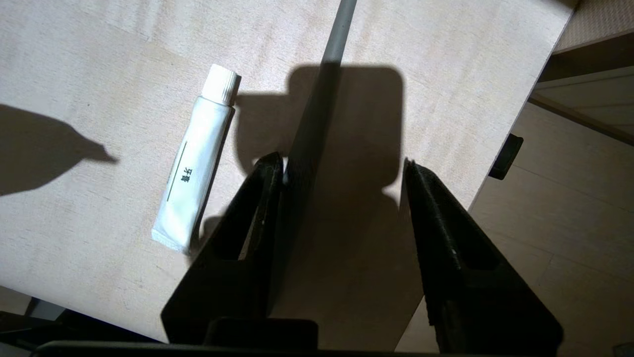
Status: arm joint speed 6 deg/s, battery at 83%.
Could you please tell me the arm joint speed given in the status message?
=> The arm joint speed is given as 6 deg/s.
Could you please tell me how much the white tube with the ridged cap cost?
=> Sorry, the photo can't show that.
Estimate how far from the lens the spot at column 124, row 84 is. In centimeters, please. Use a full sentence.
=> Seen from the camera, the spot at column 124, row 84 lies at a depth of 11.9 cm.
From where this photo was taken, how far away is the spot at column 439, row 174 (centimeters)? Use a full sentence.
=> The camera sees the spot at column 439, row 174 at a depth of 13.3 cm.
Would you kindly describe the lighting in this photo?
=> The lighting is uneven, with a bright light casting strong, dark shadows across the pale surface.
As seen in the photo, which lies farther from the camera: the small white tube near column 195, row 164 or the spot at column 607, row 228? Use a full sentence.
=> As for the small white tube near column 195, row 164 and the spot at column 607, row 228, the farther away is the spot at column 607, row 228.
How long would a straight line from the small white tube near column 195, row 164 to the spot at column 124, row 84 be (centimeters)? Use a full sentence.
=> The distance separating the small white tube near column 195, row 164 and the spot at column 124, row 84 is roughly 4.1 cm.
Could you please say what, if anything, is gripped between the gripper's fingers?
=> Nothing appears to be gripped, thank you.
